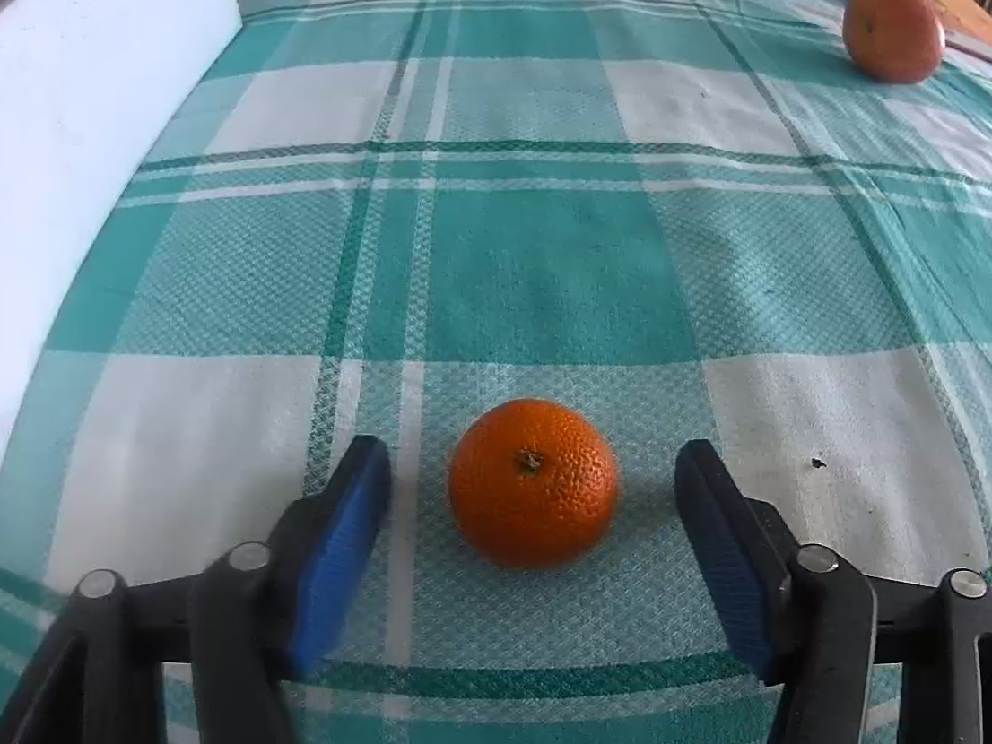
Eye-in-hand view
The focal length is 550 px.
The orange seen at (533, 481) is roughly 3.3cm across.
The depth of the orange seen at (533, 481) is 9.8cm.
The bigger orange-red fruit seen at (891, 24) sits 24.1cm from the camera.
